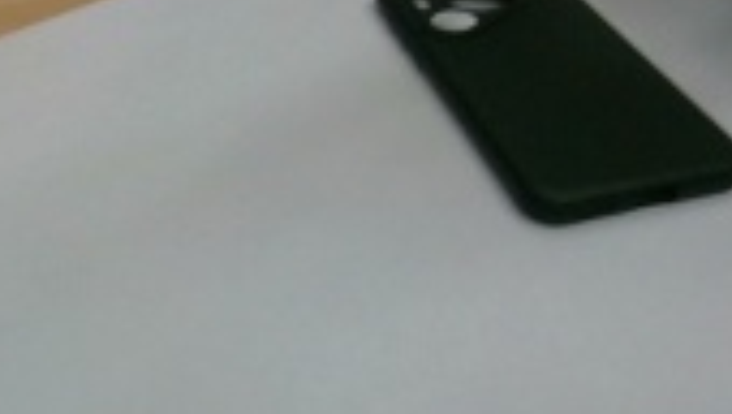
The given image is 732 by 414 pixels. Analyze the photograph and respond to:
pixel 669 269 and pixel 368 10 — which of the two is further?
pixel 368 10

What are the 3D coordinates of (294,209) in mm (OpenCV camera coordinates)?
(-23, 1, 301)

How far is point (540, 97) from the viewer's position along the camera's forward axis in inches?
13.16

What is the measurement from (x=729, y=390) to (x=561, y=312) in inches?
1.89

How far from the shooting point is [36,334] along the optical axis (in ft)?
0.842

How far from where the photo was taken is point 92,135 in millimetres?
332

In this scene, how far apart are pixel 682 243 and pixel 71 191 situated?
7.67 inches

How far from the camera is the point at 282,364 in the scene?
0.248m

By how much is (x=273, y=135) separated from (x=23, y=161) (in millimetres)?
87

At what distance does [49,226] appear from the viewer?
29.3cm

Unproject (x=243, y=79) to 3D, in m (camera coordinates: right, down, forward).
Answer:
(-0.047, -0.048, 0.362)

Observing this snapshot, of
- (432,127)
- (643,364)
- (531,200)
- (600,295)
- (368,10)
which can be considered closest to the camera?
(643,364)

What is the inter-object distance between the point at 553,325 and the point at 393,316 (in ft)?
0.145

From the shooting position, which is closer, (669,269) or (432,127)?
(669,269)

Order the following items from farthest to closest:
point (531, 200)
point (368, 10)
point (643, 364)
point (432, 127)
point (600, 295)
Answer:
1. point (368, 10)
2. point (432, 127)
3. point (531, 200)
4. point (600, 295)
5. point (643, 364)

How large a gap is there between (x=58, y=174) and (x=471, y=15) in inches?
6.74

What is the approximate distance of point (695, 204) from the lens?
0.997ft

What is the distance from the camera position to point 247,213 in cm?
29.8

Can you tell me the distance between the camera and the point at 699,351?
254 millimetres

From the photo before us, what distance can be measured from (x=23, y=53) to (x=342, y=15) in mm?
132

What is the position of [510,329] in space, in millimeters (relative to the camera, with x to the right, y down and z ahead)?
(40, 34, 260)

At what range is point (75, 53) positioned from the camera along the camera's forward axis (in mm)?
378

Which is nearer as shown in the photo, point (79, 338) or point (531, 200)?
point (79, 338)
